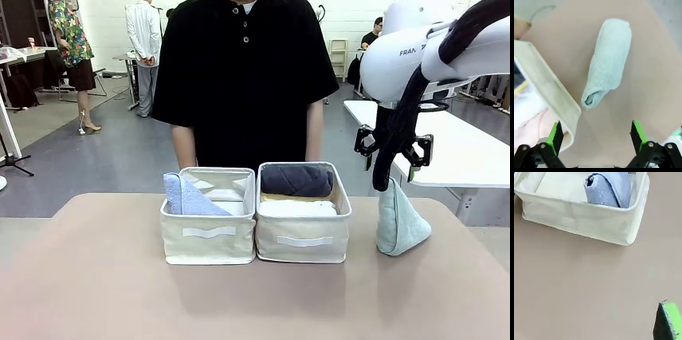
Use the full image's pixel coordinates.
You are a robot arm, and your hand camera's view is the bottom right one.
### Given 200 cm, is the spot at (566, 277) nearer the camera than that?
yes

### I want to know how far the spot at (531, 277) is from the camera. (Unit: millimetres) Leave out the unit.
686

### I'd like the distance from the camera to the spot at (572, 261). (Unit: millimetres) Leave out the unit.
702

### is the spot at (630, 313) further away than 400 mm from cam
yes

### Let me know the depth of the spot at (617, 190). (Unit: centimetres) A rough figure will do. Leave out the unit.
64

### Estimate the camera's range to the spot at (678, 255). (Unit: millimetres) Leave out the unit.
710

